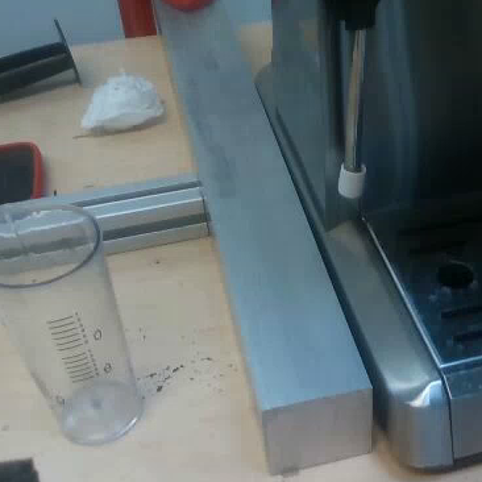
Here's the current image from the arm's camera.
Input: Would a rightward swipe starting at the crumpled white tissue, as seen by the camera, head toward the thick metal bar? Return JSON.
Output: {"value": "yes"}
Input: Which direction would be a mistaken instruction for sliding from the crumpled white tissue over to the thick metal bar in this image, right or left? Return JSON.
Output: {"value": "left"}
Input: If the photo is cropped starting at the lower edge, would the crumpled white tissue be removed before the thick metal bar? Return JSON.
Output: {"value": "no"}
